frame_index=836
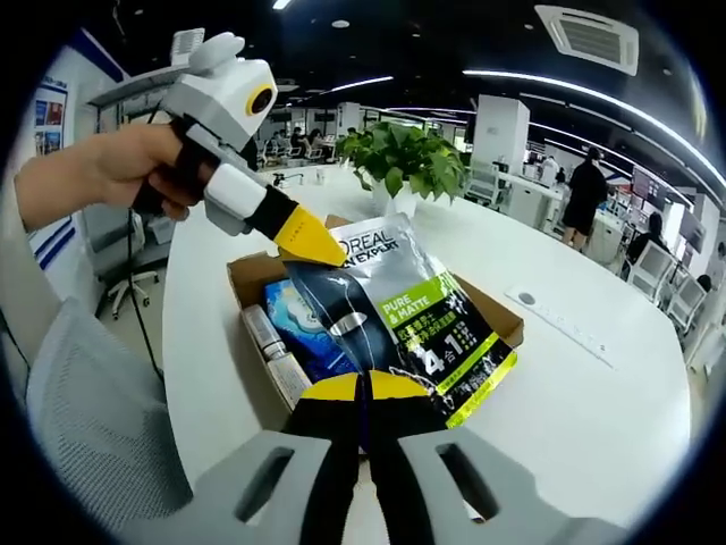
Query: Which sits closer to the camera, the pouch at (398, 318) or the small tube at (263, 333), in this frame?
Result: The pouch.
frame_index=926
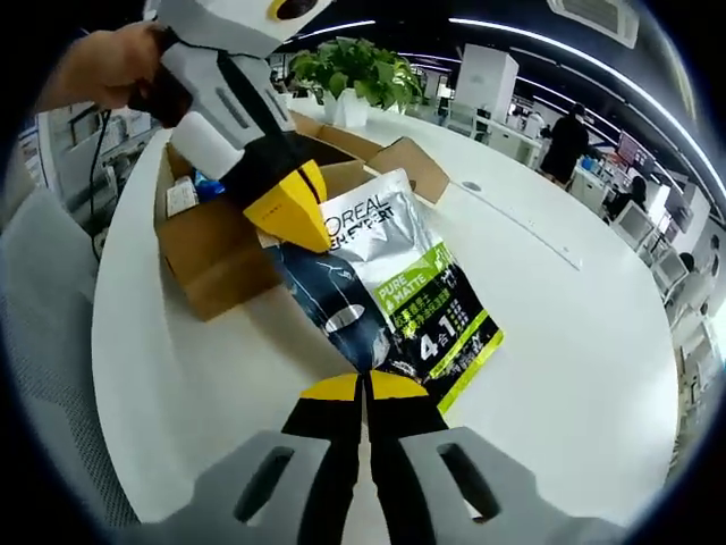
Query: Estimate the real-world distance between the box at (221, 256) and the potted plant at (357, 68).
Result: ~24.4 inches.
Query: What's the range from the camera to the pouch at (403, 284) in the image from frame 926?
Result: ~5.7 inches.
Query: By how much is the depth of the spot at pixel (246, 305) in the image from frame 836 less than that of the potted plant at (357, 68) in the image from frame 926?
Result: 5.4 inches.
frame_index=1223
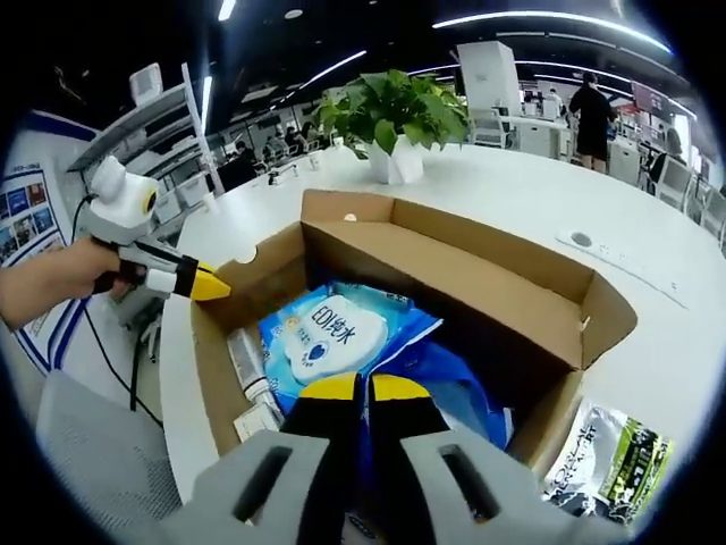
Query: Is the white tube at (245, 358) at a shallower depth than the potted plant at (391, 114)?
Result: Yes.
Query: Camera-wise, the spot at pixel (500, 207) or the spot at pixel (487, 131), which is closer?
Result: The spot at pixel (500, 207).
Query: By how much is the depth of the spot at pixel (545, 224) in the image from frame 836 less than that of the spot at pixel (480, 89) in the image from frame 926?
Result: 45.4 inches.
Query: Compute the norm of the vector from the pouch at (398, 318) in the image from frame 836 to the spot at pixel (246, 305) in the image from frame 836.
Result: ~10.7 inches.
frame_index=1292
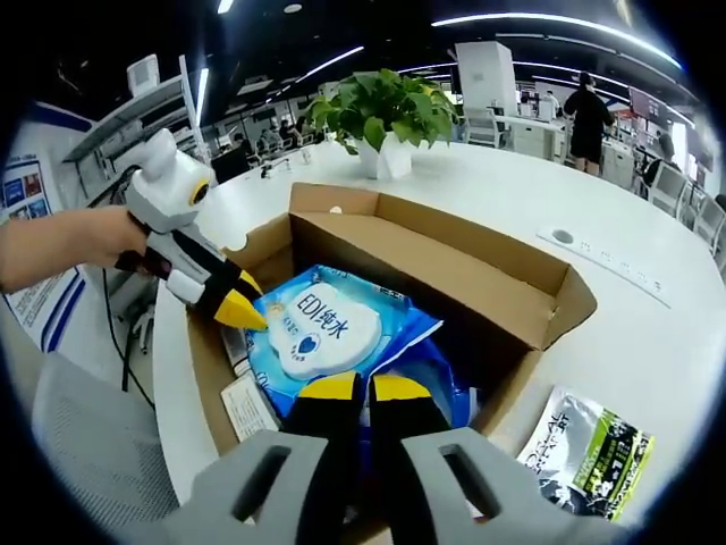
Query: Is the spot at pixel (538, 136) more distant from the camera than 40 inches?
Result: Yes.
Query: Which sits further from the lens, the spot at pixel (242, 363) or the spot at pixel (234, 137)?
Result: The spot at pixel (234, 137).
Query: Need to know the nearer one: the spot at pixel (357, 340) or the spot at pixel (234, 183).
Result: The spot at pixel (357, 340).
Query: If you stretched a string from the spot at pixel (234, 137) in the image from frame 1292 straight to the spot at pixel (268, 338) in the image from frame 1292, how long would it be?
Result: ~265.6 inches.
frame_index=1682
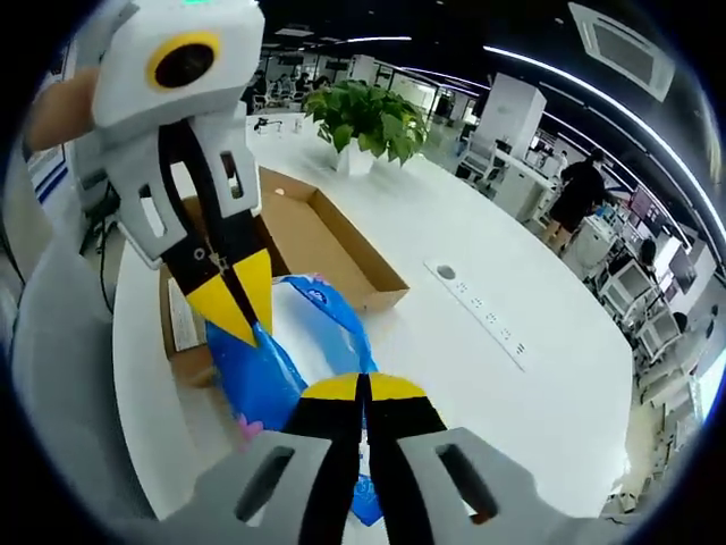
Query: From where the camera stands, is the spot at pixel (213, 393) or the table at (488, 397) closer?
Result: The spot at pixel (213, 393).
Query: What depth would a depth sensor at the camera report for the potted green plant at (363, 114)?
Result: ~20.8 inches.
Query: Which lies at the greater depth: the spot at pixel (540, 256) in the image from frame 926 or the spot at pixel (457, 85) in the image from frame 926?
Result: The spot at pixel (457, 85) in the image from frame 926.
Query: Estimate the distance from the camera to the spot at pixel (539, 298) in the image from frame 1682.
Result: ~18.4 inches.
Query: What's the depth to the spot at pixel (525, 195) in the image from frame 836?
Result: ~94.0 inches.
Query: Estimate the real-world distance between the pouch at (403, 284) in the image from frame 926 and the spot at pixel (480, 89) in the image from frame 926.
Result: ~226.6 inches.
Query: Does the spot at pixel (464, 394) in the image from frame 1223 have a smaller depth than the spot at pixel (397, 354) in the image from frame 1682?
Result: Yes.
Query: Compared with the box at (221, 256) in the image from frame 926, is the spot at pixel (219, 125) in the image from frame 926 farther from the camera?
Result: No.
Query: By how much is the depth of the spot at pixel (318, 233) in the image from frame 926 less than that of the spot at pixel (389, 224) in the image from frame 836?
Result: 2.3 inches.
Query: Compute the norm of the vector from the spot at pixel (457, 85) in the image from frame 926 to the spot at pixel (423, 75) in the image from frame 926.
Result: ~44.3 inches.
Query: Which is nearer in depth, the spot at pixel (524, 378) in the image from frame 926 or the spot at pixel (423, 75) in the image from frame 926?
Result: The spot at pixel (524, 378) in the image from frame 926.
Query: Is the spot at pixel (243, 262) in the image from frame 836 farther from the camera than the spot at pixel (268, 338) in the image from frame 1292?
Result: Yes.
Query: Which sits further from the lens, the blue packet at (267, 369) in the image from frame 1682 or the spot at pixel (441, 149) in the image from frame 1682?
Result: The spot at pixel (441, 149) in the image from frame 1682.
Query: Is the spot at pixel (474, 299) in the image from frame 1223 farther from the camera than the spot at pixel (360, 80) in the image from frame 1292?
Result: No.
